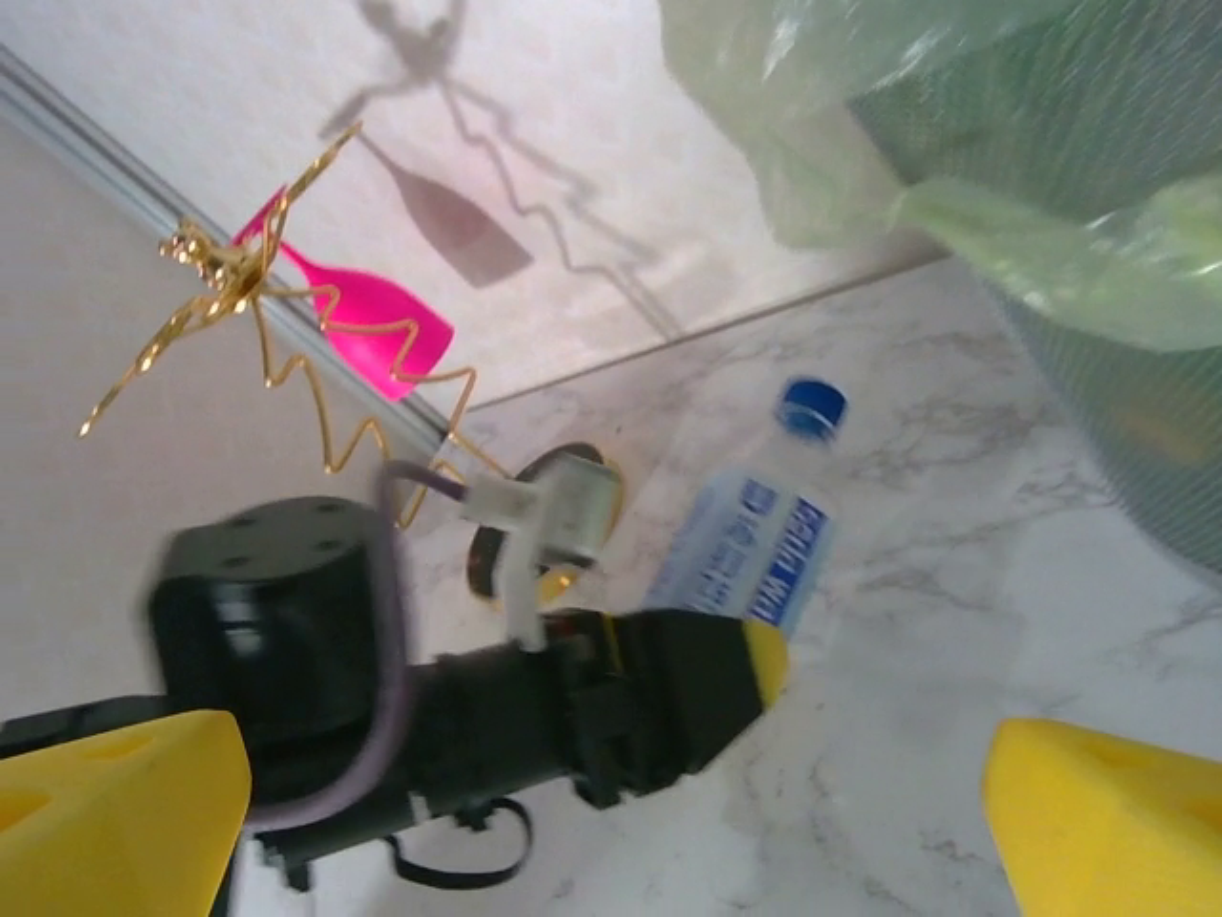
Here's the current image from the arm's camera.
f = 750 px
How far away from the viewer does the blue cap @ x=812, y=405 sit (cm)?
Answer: 34.0 cm
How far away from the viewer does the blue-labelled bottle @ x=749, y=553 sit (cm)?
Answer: 30.7 cm
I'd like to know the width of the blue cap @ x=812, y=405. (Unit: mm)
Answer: 28 mm
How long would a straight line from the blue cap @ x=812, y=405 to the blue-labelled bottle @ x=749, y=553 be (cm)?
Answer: 7.9 cm
